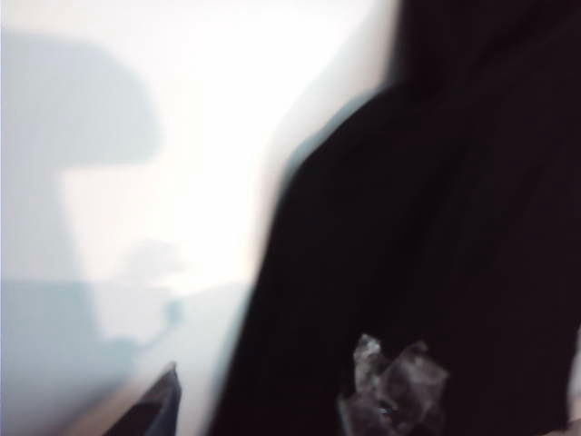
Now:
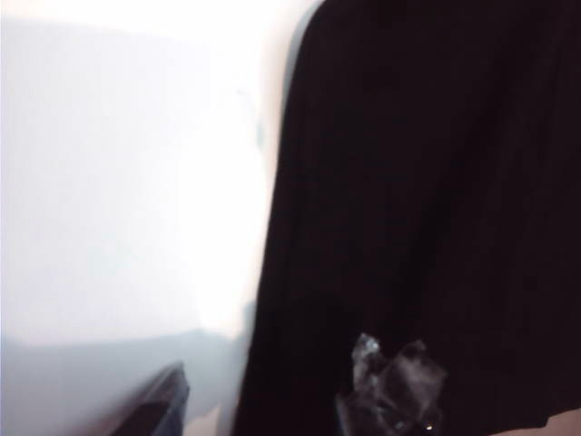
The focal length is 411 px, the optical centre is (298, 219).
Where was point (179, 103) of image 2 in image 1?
[182, 209]
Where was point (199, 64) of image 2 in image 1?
[202, 182]
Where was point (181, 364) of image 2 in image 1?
moved
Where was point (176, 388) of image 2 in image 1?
on the gripper
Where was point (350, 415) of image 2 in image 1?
on the gripper
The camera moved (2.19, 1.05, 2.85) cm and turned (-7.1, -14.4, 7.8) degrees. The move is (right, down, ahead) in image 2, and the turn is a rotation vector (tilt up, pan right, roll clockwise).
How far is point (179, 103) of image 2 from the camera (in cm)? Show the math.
Match in image 1: (182, 209)
Lens distortion: small
Corrected for the turn = (182, 209) rotated by (7.1, 14.4, -7.8) degrees = (284, 167)
Disparity in x = 284 - 179 = 105 px
Pixels from centre = 284 - 298 = -14 px
Depth = (focal length * move right - pixels from centre * move ahead) / disparity = (411 * 2.19 - (-14) * 2.85) / 105 = (900.09 - (-39.9)) / 105 = 939.99 / 105 = 9.0 cm
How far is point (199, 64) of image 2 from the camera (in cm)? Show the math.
Match in image 1: (202, 182)
Lens distortion: small
Corrected for the turn = (202, 182) rotated by (7.1, 14.4, -7.8) degrees = (299, 138)
Disparity in x = 299 - 199 = 100 px
Pixels from centre = 299 - 298 = 1 px
Depth = (focal length * move right - pixels from centre * move ahead) / disparity = (411 * 2.19 - 1 * 2.85) / 100 = (900.09 - 2.85) / 100 = 897.24 / 100 = 9.0 cm
